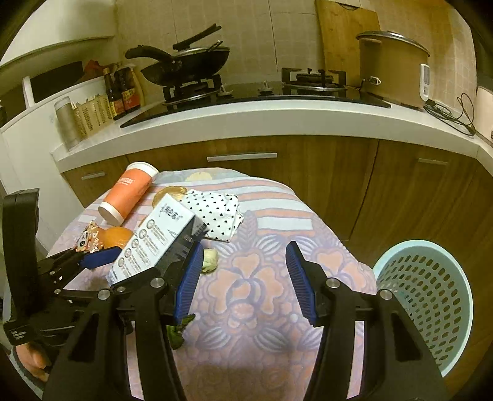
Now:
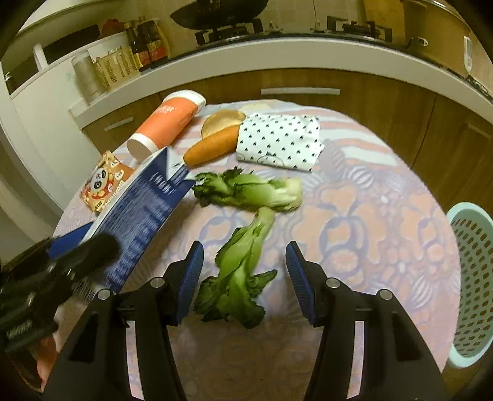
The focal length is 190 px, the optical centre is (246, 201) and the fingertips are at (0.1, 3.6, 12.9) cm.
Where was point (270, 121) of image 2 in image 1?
[201, 198]
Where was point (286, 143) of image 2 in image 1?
[210, 219]
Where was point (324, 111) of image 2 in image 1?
[254, 180]
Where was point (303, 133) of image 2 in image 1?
[223, 210]
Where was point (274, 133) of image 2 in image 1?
[202, 210]
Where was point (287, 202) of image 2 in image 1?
[204, 266]
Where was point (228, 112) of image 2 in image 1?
[172, 188]
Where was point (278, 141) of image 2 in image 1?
[204, 217]
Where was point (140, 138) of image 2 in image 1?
[107, 207]
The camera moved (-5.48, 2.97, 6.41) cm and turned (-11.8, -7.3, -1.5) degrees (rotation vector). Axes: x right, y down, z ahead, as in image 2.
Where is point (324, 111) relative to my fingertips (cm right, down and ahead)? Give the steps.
In image 1: (254, 180)
Lens distortion: too large to triangulate
Depth by eye ~ 22.6 cm
Right of the camera ~ 10.9 cm
Down from the camera ~ -12.3 cm
Offset = (right, down, depth) - fingertips = (10.9, -12.3, 22.6) - (0.1, 3.6, 12.9) = (10.8, -15.9, 9.7) cm
Between the fingers? no
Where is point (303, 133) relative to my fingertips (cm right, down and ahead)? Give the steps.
In image 1: (223, 210)
Lens distortion: too large to triangulate
Depth by eye ~ 17.5 cm
Right of the camera ~ 5.6 cm
Down from the camera ~ -6.8 cm
Offset = (right, down, depth) - fingertips = (5.6, -6.8, 17.5) - (0.1, 3.6, 12.9) = (5.5, -10.4, 4.6) cm
Between the fingers? no
